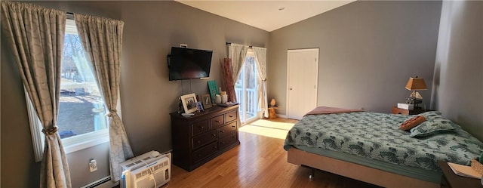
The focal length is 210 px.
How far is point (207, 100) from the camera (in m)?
3.510
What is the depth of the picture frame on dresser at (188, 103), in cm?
314.8
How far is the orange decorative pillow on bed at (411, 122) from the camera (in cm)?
247.7
